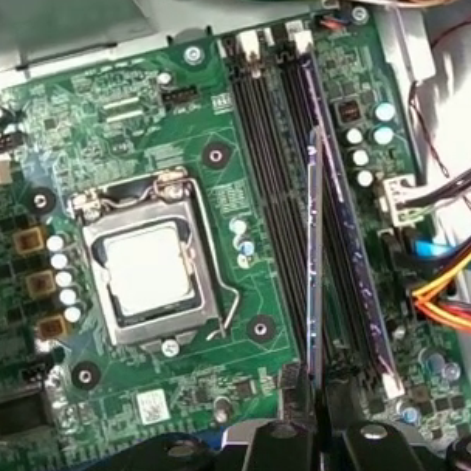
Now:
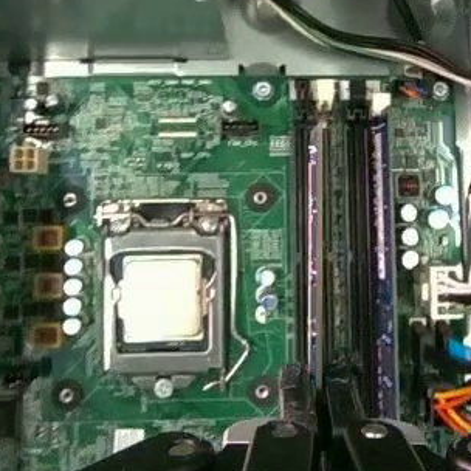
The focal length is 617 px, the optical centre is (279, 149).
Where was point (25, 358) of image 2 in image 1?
[38, 353]
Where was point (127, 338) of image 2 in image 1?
[126, 312]
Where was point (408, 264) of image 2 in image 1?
[364, 182]
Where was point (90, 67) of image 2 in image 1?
[27, 72]
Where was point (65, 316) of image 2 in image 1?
[65, 307]
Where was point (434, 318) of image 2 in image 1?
[398, 225]
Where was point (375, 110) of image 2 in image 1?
[300, 49]
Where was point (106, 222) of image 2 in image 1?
[78, 213]
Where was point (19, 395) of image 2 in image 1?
[41, 387]
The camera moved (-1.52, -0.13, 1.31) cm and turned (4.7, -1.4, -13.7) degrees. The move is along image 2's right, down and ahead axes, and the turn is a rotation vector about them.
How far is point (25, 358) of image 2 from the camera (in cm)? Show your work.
In image 1: (38, 353)
Lens distortion: small
Corrected for the turn = (38, 353) rotated by (-4.7, 1.4, 13.7) degrees = (1, 345)
Parallax in x = 1 - 25 = -24 px
Pixels from centre = 1 - 279 = -278 px
Depth = (focal length × move right - pixels from centre × move ahead) / parallax = (617 × (-1.52) - (-278) × 1.31) / (-24) = (-937.84 - (-364.18)) / (-24) = -573.66 / (-24) = 23.9 cm
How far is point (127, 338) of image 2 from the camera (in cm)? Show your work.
In image 1: (126, 312)
Lens distortion: small
Corrected for the turn = (126, 312) rotated by (-4.7, 1.4, 13.7) degrees = (98, 325)
Parallax in x = 98 - 127 = -29 px
Pixels from centre = 98 - 279 = -181 px
Depth = (focal length × move right - pixels from centre × move ahead) / parallax = (617 × (-1.52) - (-181) × 1.31) / (-29) = (-937.84 - (-237.11)) / (-29) = -700.73 / (-29) = 24.2 cm
